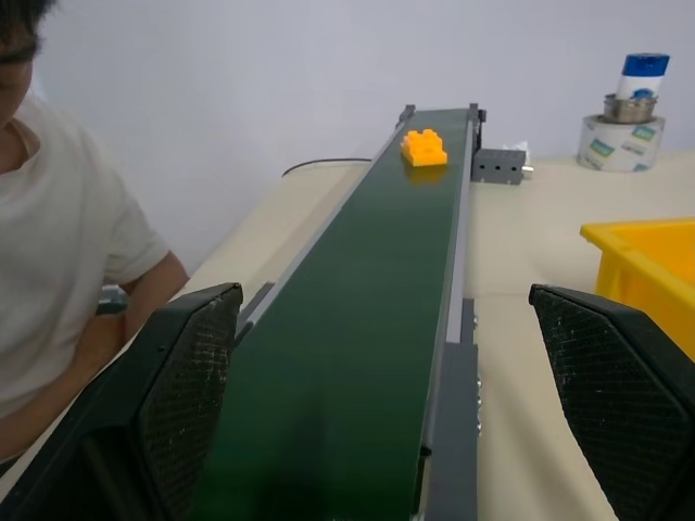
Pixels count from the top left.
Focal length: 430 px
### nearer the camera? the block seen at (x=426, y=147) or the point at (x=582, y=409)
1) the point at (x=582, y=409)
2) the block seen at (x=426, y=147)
1)

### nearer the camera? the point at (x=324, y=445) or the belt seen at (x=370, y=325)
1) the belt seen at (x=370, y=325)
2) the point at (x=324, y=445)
2)

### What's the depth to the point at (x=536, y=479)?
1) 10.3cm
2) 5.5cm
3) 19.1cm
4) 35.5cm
3)

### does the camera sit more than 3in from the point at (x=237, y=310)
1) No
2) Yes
2)

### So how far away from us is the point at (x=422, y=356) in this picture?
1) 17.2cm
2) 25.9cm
1)

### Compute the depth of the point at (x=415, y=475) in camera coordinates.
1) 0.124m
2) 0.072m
1)

